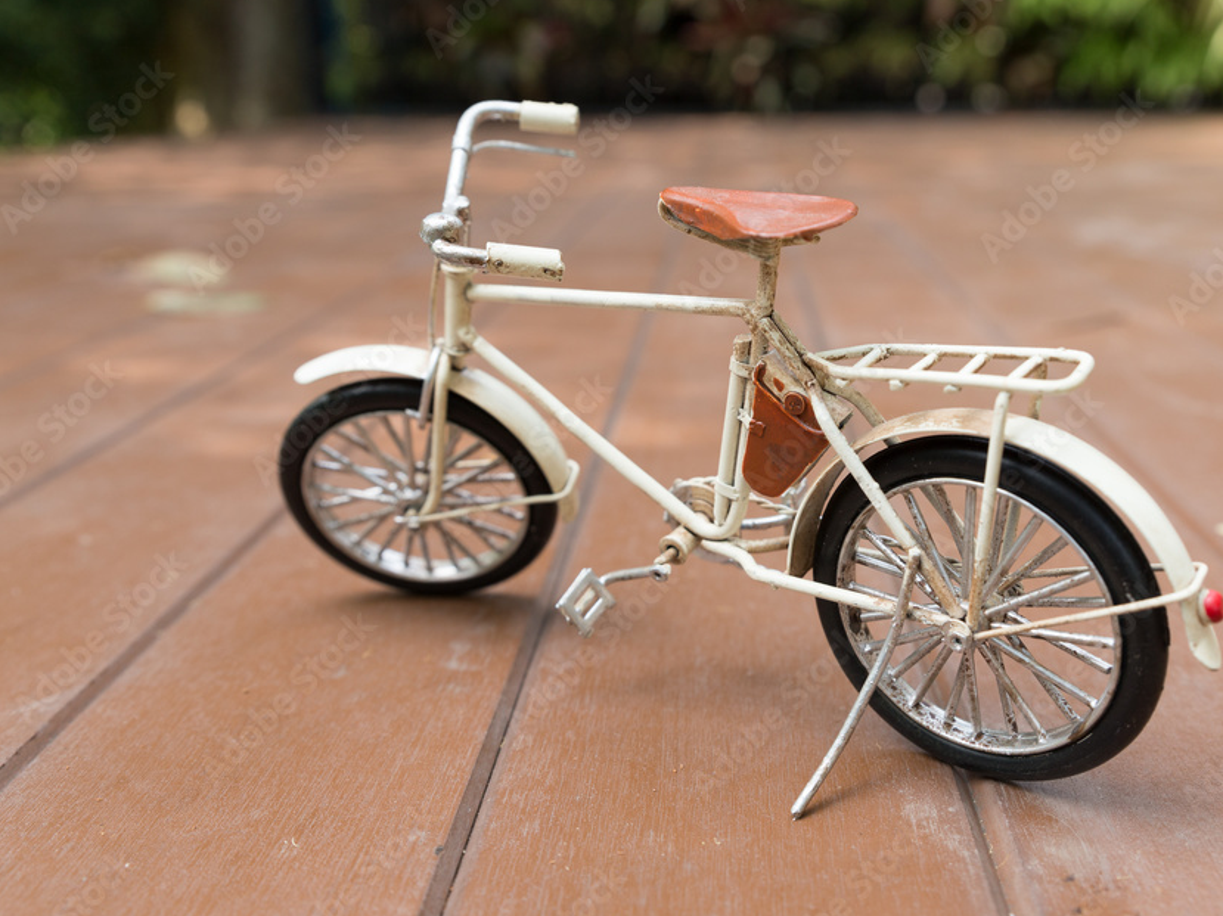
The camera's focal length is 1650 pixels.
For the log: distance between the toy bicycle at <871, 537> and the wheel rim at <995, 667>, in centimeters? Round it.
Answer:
~3 centimeters
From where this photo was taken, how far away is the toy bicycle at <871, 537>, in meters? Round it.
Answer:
~0.31 meters
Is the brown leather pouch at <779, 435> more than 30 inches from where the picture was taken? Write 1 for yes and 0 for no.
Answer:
0
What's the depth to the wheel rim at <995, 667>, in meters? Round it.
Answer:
~0.30 meters
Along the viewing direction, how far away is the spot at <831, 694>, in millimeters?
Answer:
~330 millimeters
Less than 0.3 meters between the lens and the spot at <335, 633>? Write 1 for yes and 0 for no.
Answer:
0
